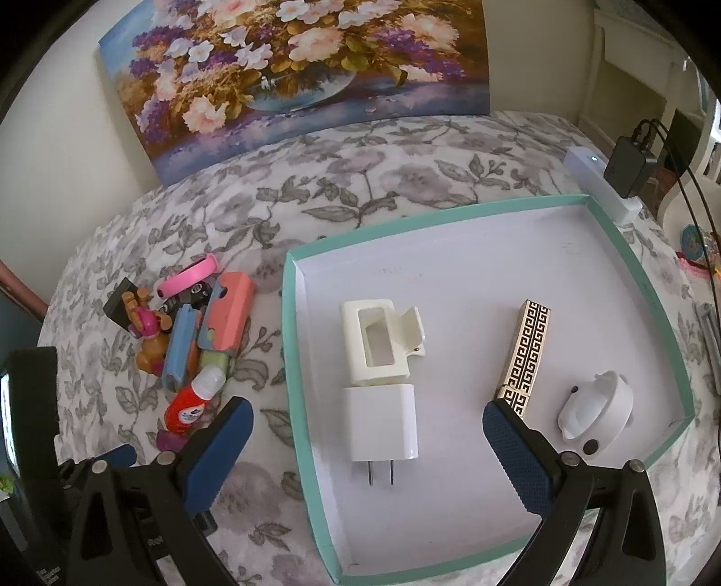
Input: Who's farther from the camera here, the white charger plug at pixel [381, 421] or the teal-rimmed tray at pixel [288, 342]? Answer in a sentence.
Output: Depth comparison of the white charger plug at pixel [381, 421] and the teal-rimmed tray at pixel [288, 342]: the farther is the teal-rimmed tray.
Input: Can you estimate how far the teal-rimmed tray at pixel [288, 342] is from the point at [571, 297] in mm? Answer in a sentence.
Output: The point at [571, 297] and the teal-rimmed tray at pixel [288, 342] are 214 mm apart.
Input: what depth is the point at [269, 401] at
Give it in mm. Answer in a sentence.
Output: Looking through the camera, the point at [269, 401] is about 184 mm away.
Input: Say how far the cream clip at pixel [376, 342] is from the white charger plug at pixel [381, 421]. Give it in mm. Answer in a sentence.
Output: The cream clip at pixel [376, 342] and the white charger plug at pixel [381, 421] are 46 mm apart.
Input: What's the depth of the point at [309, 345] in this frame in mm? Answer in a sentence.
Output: The distance from the camera to the point at [309, 345] is 194 mm.
